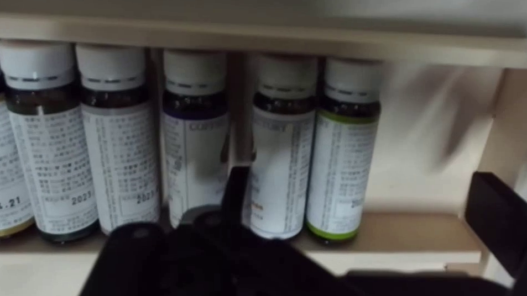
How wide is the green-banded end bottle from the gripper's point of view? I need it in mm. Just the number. 23
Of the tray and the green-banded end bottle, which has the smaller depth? tray
